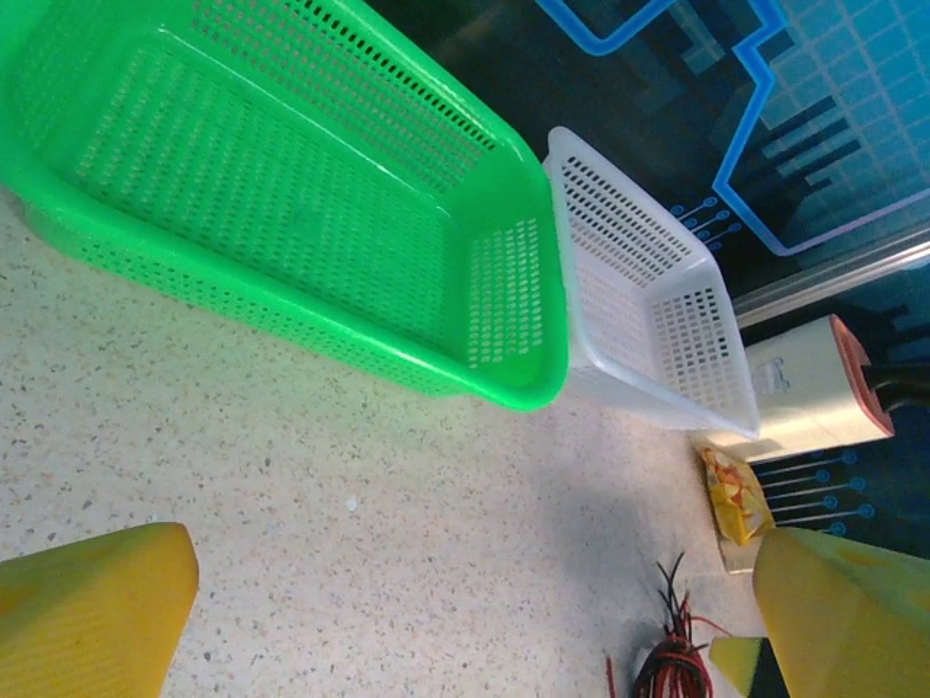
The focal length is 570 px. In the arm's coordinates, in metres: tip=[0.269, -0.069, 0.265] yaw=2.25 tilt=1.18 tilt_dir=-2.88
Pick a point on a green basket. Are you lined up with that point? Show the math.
Green basket: at (292, 218)
Spot straight below the gripper: (81, 628)
Error right in the picture ~ 0.049 m
Error up in the picture ~ 0.271 m
Picture right, in the arm's axes = (cos(yaw), sin(yaw)) = (cos(2.25), sin(2.25)) = (-0.628, 0.778)
Picture up, in the arm's axes = (-sin(yaw), cos(yaw)) = (-0.778, -0.628)
Move = error right * picture right + error up * picture up = 0.049 * (-0.628, 0.778) + 0.271 * (-0.778, -0.628) = (-0.242, -0.132) m
New position = tip + move = (0.269, -0.069) + (-0.242, -0.132) = (0.027, -0.201) m
Distance to move = sqrt((-0.242)**2 + (-0.132)**2) = 0.276 m
Lined up (within 0.02 m)? 0.276 >= 0.02, so no
